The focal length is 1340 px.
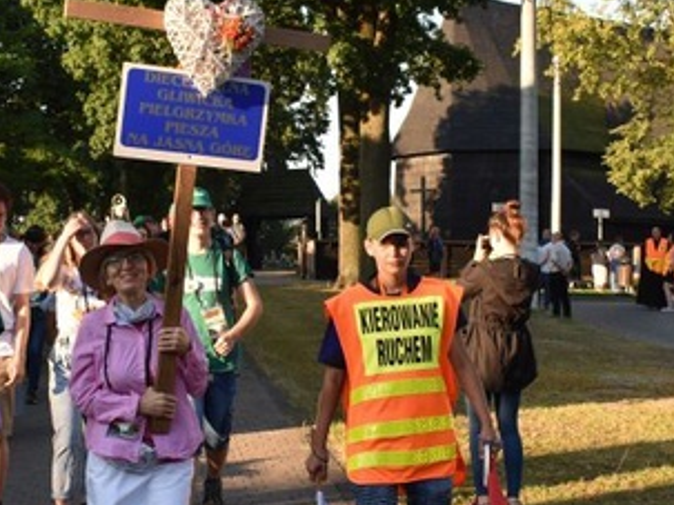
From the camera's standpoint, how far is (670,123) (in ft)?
145

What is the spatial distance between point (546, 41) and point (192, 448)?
37.0 meters

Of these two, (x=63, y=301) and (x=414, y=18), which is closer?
(x=63, y=301)

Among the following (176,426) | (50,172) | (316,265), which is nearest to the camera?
(176,426)

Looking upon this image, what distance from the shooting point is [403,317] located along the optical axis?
503cm

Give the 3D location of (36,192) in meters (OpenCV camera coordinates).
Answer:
(-9.90, -1.98, 43.62)

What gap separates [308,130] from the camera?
50333mm

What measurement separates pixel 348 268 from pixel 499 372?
18264mm

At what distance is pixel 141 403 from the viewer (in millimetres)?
4968

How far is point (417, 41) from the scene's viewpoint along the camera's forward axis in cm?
2535

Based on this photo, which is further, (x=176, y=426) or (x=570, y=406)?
(x=570, y=406)

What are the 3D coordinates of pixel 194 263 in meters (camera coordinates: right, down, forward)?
(-0.83, 0.06, 7.72)

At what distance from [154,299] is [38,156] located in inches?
1440

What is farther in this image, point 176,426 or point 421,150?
point 421,150

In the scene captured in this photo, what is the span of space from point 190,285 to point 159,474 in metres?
2.75

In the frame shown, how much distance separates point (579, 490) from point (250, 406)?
566cm

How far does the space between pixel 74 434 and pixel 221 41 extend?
2.79 metres

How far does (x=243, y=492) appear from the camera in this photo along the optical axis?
29.7 feet

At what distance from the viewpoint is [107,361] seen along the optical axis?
5.10 m

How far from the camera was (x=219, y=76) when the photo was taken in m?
5.55

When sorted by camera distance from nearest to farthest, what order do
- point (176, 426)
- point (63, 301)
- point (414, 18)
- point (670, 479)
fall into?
point (176, 426)
point (63, 301)
point (670, 479)
point (414, 18)

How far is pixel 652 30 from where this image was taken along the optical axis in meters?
40.9

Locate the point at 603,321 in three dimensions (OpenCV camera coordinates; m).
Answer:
(5.57, 1.45, 28.29)
